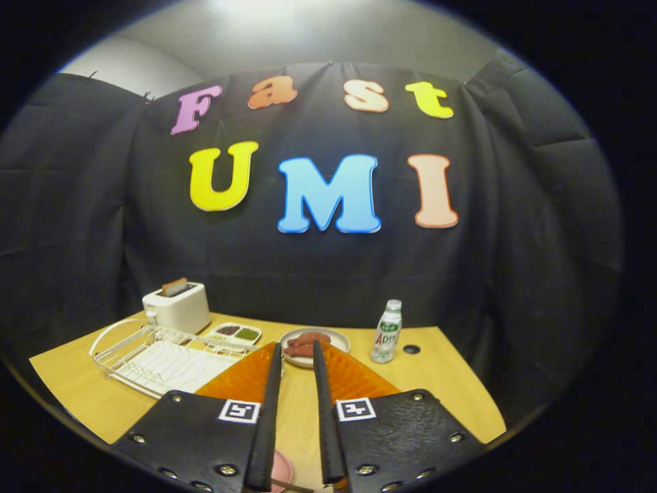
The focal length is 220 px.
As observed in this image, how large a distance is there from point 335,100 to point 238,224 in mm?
645

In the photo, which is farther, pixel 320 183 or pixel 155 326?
pixel 320 183

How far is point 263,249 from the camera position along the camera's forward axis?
0.72 metres

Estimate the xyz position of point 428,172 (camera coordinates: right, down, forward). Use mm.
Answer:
(345, -284, 668)

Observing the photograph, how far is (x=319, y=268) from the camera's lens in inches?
28.05

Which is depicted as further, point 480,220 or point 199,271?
point 199,271

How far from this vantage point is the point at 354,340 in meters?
0.61

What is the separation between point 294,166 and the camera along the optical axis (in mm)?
699

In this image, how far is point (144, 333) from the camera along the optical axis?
42.7cm

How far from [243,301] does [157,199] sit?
2.043ft

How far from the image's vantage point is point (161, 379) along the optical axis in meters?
0.30

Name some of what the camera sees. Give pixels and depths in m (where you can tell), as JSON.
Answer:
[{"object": "plastic bottle", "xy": [388, 331], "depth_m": 0.462}, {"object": "wooden table", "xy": [444, 384], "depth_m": 0.357}, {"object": "pink plate", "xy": [282, 472]}, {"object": "orange ribbed basket", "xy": [358, 381]}, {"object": "white toaster", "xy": [177, 307], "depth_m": 0.476}, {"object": "small two-part dish", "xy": [237, 334], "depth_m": 0.571}]

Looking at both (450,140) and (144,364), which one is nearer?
(144,364)

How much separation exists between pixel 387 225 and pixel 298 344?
479 millimetres

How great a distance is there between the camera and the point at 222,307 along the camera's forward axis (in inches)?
29.25

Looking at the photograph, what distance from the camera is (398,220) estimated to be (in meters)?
0.69

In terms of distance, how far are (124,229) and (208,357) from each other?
83.7 centimetres

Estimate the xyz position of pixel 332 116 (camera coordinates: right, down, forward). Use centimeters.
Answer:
(3.3, -53.7, 67.8)
